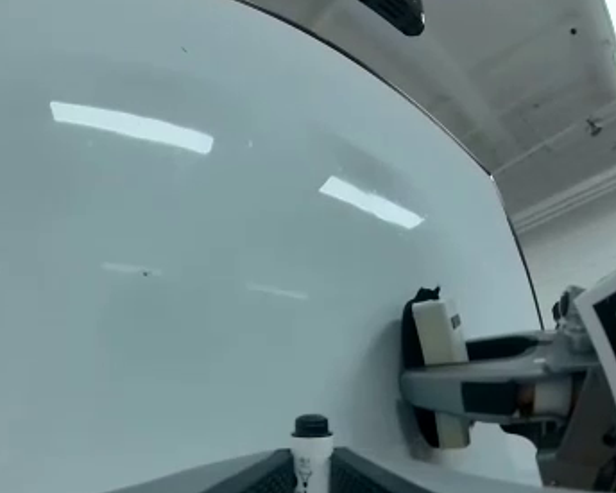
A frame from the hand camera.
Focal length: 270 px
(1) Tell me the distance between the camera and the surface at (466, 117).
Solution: It's roughly 1.716 m from the lens.
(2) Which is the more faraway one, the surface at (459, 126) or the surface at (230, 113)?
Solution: The more distant is the surface at (459, 126).
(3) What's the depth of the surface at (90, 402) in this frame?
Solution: Estimated at 0.087 m.
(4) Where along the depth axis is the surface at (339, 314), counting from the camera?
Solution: Looks like 0.184 m.
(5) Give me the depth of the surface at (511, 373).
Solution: It's about 0.120 m away.
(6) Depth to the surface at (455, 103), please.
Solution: 1.666 m.
